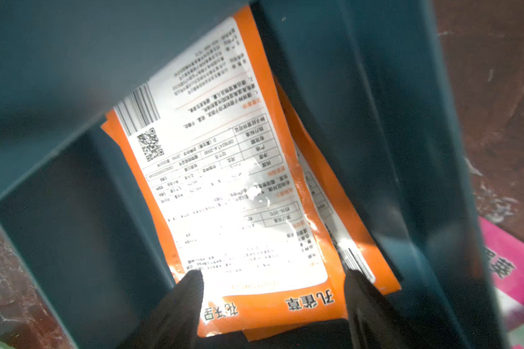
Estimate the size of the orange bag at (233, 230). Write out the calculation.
True size: about 17.2 cm
Opposite edges: (173, 60), (268, 326)
Size in pixels = sqrt((268 - 173)^2 + (326 - 60)^2) = 282 px
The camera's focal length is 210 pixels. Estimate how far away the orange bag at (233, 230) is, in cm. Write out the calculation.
Distance from the camera = focal length * true size / size in pixels = 210 * 17.2 / 282 = 12.8 cm
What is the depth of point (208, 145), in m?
0.12
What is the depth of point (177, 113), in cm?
12.1
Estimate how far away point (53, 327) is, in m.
0.23
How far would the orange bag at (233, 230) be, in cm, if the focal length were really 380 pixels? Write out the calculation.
Distance from the camera = focal length * true size / size in pixels = 380 * 17.2 / 282 = 23.2 cm
